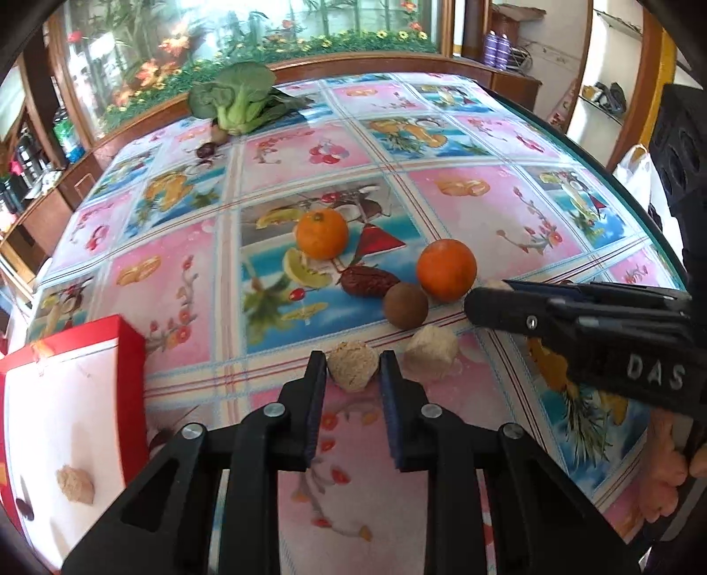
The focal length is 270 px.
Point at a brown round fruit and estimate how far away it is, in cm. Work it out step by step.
Location: (404, 305)
Edge pixels: (405, 282), (405, 330)
Apparent size = 330 - 282 = 48 px
Actual size: about 2.3 cm
Distance = focal length * actual size / apparent size = 270 * 2.3 / 48 = 12.9 cm
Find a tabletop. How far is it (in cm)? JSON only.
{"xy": [464, 212], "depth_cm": 18.6}
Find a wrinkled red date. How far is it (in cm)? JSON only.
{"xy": [369, 282], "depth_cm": 14.1}
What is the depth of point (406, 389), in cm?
8.7
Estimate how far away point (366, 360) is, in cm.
11.1
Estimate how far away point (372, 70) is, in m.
0.90
